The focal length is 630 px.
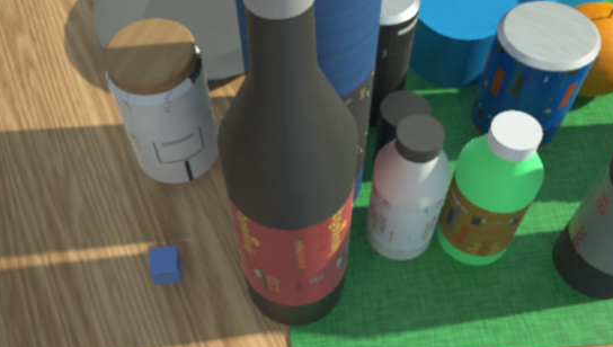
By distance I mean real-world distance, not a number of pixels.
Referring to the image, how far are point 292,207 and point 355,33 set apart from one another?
0.106 metres

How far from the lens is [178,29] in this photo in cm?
46.2

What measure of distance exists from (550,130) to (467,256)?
13.3 cm

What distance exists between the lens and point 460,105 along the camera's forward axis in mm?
586

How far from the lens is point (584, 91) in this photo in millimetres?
560

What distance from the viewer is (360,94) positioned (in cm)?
40.5

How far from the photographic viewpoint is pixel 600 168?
0.547 metres

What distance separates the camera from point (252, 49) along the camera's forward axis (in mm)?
269

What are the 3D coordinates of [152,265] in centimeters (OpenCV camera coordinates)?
(-11.9, 7.1, 47.8)

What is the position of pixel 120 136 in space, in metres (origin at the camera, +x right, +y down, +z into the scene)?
(-0.175, -0.034, 0.573)

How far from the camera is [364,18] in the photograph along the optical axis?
349mm

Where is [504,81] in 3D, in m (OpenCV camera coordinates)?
(0.153, -0.072, 0.498)

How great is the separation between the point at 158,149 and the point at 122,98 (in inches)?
2.34

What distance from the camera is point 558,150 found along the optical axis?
55.7cm

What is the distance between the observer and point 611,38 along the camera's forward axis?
0.530 metres
